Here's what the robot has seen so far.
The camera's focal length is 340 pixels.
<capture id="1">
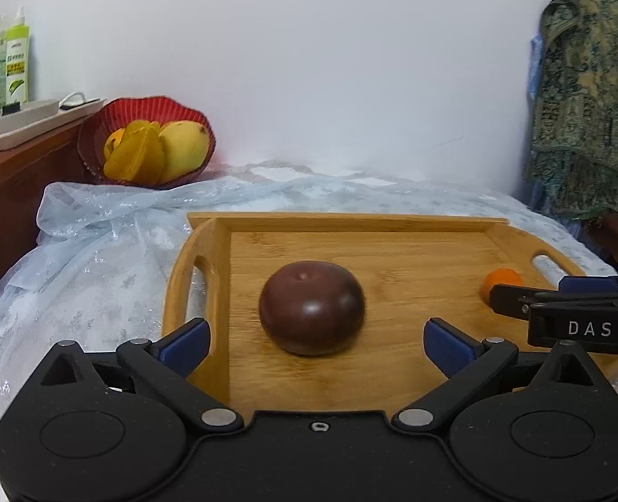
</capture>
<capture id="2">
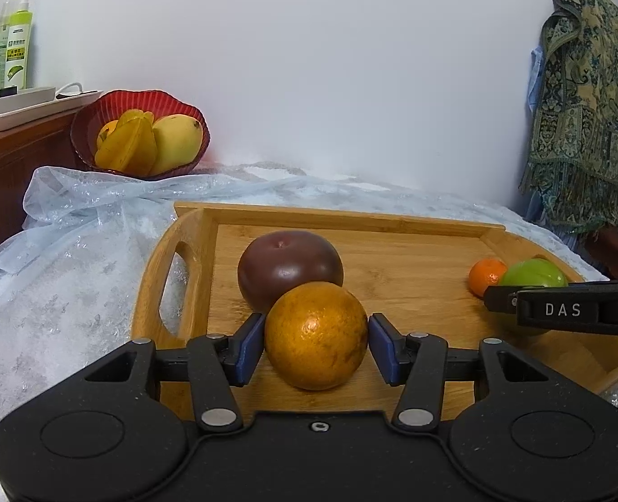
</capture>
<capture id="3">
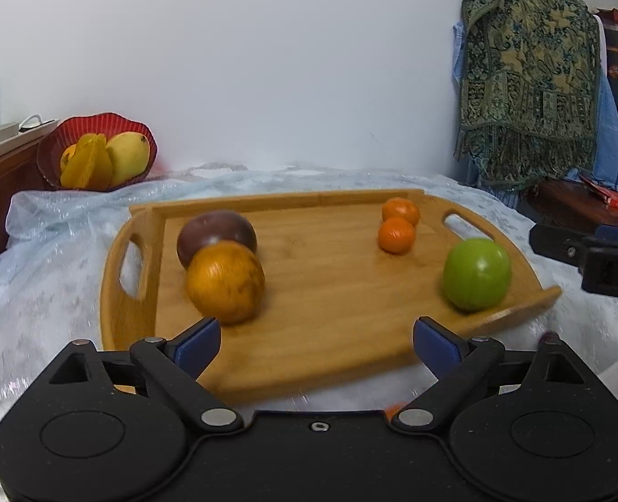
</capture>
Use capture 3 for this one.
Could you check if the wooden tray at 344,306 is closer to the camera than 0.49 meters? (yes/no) yes
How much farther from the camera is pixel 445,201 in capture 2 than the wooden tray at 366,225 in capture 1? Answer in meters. 0.191 meters
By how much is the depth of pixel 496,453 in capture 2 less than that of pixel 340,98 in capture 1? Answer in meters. 0.552 meters
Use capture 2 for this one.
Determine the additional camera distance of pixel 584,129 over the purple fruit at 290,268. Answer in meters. 0.321 meters
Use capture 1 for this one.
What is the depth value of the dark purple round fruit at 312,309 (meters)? 0.188 meters
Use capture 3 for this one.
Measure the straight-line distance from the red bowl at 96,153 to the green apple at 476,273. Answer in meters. 0.481 meters
